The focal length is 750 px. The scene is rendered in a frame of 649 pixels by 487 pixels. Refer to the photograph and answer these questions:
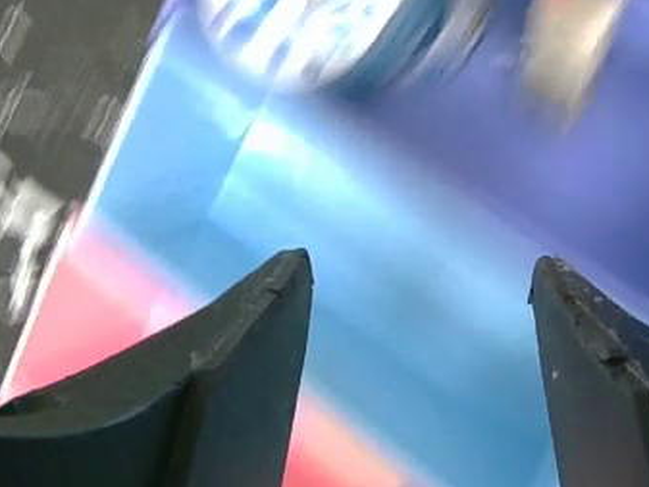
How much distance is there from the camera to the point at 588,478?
0.101 metres

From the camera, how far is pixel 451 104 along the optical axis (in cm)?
25.1

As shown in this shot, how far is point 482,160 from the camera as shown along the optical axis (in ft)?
0.812

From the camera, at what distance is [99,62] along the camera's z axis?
1.073 feet

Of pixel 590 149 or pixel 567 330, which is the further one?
pixel 590 149

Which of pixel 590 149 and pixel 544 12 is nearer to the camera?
pixel 544 12

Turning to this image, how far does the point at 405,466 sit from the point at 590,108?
0.124m

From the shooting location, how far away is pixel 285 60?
19.8cm

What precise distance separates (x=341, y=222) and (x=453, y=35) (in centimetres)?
8.8

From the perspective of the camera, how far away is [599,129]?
9.00 inches

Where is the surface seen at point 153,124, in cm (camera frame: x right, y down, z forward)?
(-5.3, -3.8, 24.2)

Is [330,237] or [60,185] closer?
[330,237]

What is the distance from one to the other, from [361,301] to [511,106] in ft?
0.301

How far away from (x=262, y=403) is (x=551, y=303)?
0.051 m

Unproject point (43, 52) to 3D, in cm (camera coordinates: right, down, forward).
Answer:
(-12.2, -8.4, 34.1)

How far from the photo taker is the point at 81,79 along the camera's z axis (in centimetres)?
33.4

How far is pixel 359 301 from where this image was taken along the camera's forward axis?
11.16 inches
